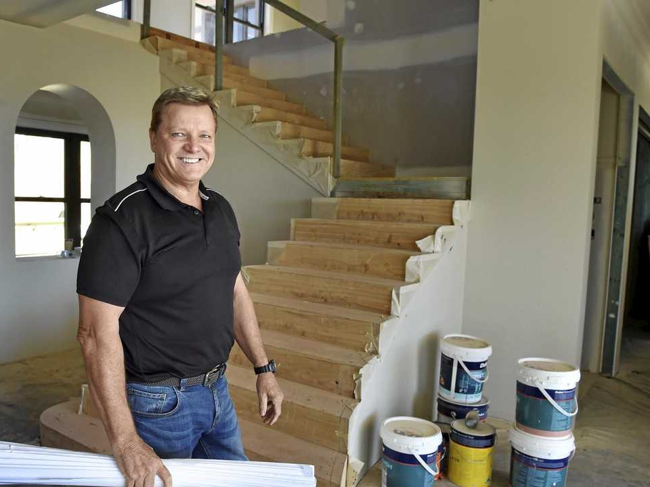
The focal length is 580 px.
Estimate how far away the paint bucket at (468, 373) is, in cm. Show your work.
Edges: (464, 334), (464, 404)
Physical size: about 34.9 cm
Size in the image = 404 - 334 = 70 px
Distance = focal length * physical size / size in the image = 580 * 34.9 / 70 = 289.2 cm
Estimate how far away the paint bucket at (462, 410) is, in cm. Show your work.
Edges: (436, 408), (488, 410)
Physical size: about 26.4 cm
Size in the image = sqrt((488 - 436)^2 + (410 - 408)^2) = 52 px
Distance = focal length * physical size / size in the image = 580 * 26.4 / 52 = 294.5 cm
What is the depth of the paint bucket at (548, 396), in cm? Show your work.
Edges: (548, 358), (548, 435)
Physical size: about 34.9 cm
Size in the image = 435 - 358 = 77 px
Distance = focal length * physical size / size in the image = 580 * 34.9 / 77 = 262.9 cm
